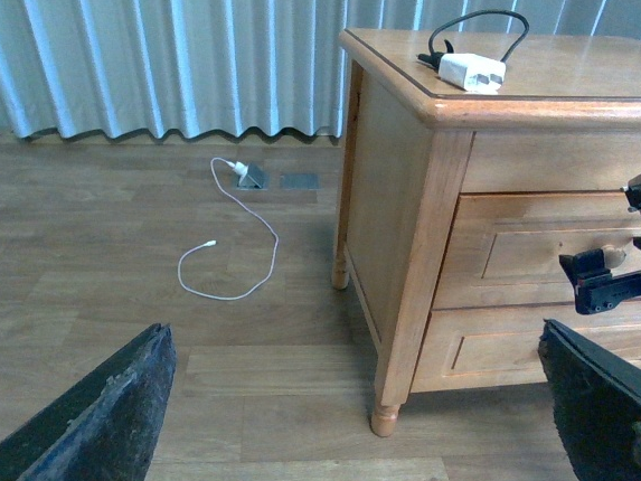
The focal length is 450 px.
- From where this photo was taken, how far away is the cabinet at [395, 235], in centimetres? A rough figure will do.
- It's roughly 53cm from the lens.
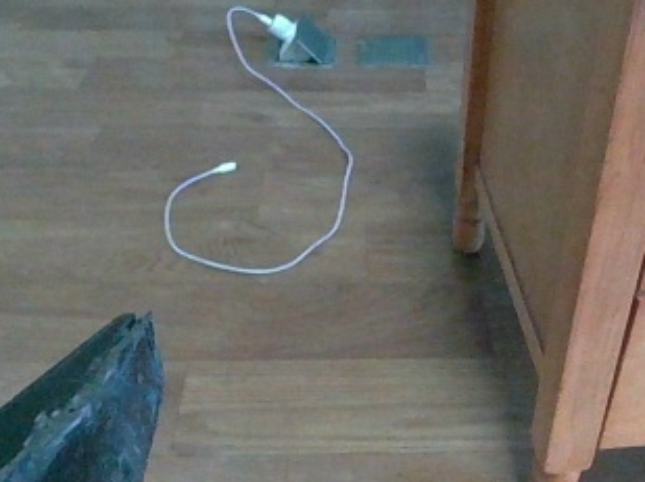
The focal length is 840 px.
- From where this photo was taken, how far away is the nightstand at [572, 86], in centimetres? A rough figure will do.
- It's roughly 49cm from the lens.
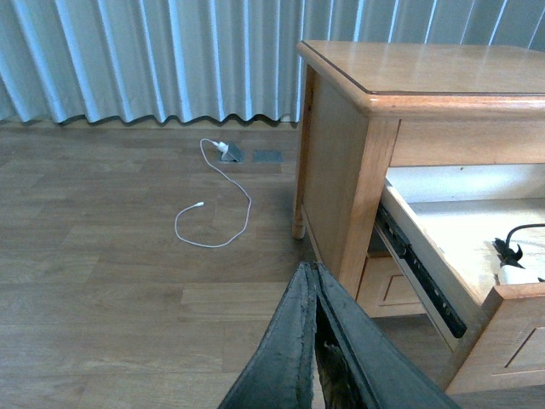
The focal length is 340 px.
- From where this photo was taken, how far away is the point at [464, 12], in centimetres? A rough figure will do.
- It's roughly 152cm from the lens.
